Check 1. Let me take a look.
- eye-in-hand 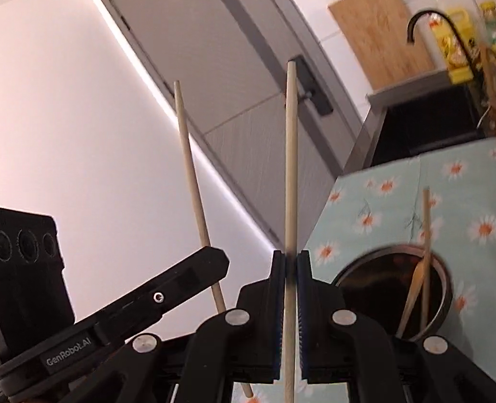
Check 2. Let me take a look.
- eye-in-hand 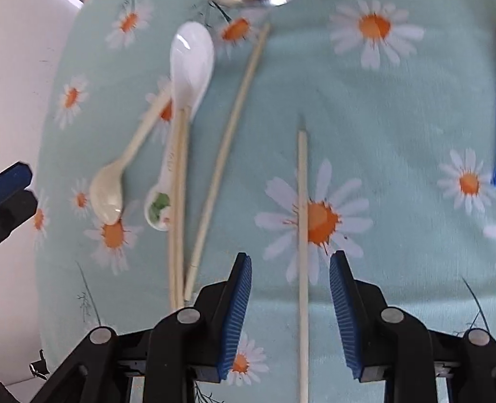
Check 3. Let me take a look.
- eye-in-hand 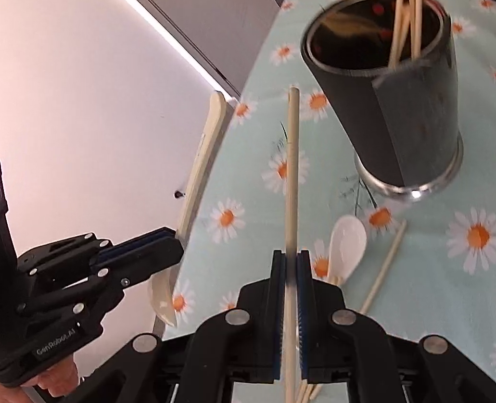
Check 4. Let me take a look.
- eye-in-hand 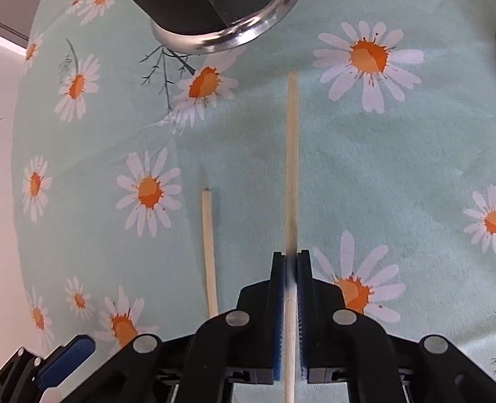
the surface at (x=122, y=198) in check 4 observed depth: 0.2 metres.
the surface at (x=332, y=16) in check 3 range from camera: 0.2 metres.
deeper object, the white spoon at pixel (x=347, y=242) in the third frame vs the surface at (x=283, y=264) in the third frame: The white spoon at pixel (x=347, y=242) in the third frame.
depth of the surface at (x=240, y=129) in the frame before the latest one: 0.4 metres.
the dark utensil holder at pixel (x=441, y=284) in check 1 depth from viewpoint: 0.2 metres.
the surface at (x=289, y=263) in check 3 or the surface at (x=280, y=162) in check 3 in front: The surface at (x=289, y=263) in check 3.
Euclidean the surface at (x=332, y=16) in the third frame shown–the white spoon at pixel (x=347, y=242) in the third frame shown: 0.2 metres.
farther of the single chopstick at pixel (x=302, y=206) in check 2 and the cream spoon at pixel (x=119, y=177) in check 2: The cream spoon.
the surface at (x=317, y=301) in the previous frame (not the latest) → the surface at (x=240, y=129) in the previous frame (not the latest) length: 0.4 metres.
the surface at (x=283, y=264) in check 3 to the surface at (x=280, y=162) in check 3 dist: 0.3 metres.
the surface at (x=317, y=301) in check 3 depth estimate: 0.1 metres.
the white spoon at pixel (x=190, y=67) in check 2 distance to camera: 0.2 metres.
